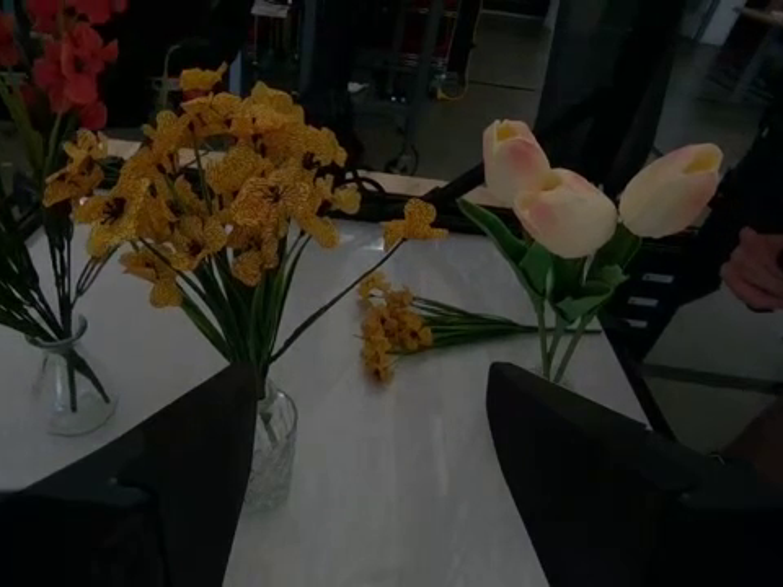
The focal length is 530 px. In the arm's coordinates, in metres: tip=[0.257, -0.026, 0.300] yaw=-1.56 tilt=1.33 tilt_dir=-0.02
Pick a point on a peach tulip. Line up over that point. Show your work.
Peach tulip: pixel (672, 188)
Where the gripper would land: below the picture
Offset right in the picture: about 0.132 m
Offset up in the picture: about 0.128 m
Picture right, in the arm's axes = (cos(yaw), sin(yaw)) = (cos(-1.56), sin(-1.56)) = (0.011, -1.000)
Picture up, in the arm's axes = (-sin(yaw), cos(yaw)) = (1.000, 0.011)
Move = offset right * picture right + offset up * picture up = 0.132 * (0.011, -1.000) + 0.128 * (1.000, 0.011) = (0.129, -0.131) m
Goal = tip + move = (0.257, -0.026) + (0.129, -0.131) = (0.386, -0.157) m
Distance to move = sqrt(0.129^2 + (-0.131)^2) = 0.184 m
Lined up before moving (within 0.02 m)? 0.184 >= 0.02, so no
